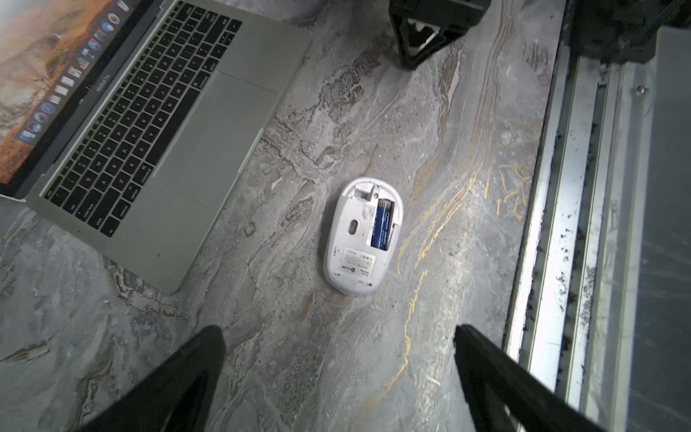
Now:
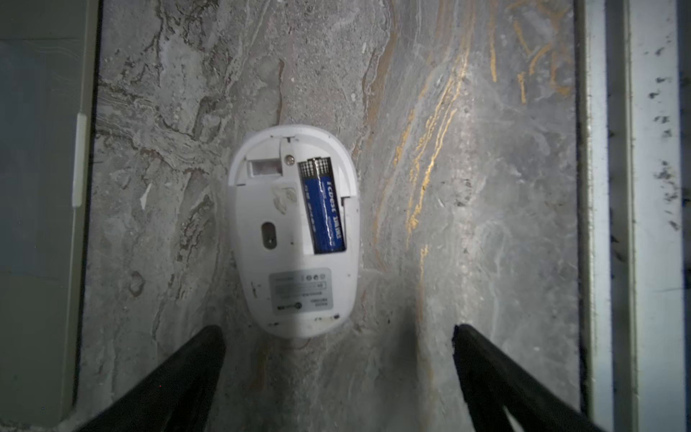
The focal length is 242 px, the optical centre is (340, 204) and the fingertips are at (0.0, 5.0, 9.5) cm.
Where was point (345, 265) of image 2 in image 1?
[384, 258]
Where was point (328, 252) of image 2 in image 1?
[377, 248]
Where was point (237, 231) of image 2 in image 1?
[339, 218]
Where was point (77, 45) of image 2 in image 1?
[273, 95]
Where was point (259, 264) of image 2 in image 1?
[343, 239]
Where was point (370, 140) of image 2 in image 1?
[412, 202]
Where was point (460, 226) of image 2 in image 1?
[448, 266]
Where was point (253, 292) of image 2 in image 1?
[334, 252]
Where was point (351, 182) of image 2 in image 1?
[400, 218]
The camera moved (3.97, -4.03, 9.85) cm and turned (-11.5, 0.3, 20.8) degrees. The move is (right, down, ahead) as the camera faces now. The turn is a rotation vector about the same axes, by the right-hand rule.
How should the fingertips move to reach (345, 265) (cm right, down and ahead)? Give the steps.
Same point in image 1: (384, 258)
Lens distortion: small
With the camera's turn undone = (384, 258) rotated by (11.5, -0.3, -20.8) degrees = (389, 191)
Shift in y = 191 - 265 = -74 px
Pixels from centre = 191 - 204 = -13 px
Depth = (focal length * move down - pixels from centre * move ahead) / shift = (242 * (-4.03) - (-13) * 9.85) / (-74) = (-975.26 - (-128.05)) / (-74) = -847.21 / (-74) = 11.4 cm
Right of the camera: about 0.2 cm
Down from the camera: about 2.7 cm
From the fingertips = (right, down, depth) - fingertips = (0.2, 2.7, 11.4) - (0.0, 5.0, 9.5) = (0.2, -2.3, 1.9) cm
Would the fingertips close on that exact spot? no
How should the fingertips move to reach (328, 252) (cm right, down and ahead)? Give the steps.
Same point in image 1: (377, 248)
Lens distortion: small
With the camera's turn undone = (377, 248) rotated by (11.5, -0.3, -20.8) degrees = (380, 184)
Shift in y = 184 - 252 = -68 px
Pixels from centre = 184 - 204 = -20 px
Depth = (focal length * move down - pixels from centre * move ahead) / shift = (242 * (-4.03) - (-20) * 9.85) / (-68) = (-975.26 - (-197)) / (-68) = -778.26 / (-68) = 11.4 cm
Right of the camera: about -0.5 cm
Down from the camera: about 2.1 cm
From the fingertips = (right, down, depth) - fingertips = (-0.5, 2.1, 11.4) - (0.0, 5.0, 9.5) = (-0.5, -2.9, 1.9) cm
Would the fingertips close on that exact spot? no
